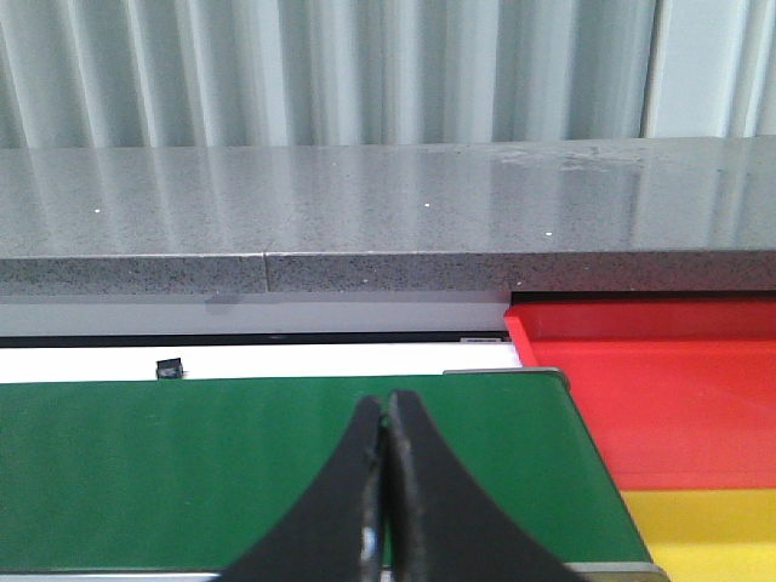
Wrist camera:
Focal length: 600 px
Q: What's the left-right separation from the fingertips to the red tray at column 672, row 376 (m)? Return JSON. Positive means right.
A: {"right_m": 0.229}
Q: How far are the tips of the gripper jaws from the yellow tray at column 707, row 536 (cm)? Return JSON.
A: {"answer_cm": 29.6}
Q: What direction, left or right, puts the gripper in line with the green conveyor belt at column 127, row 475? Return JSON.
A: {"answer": "left"}
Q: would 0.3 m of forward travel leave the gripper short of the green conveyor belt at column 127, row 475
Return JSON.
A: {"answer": false}
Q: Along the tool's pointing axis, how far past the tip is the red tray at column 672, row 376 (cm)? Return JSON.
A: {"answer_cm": 33.5}
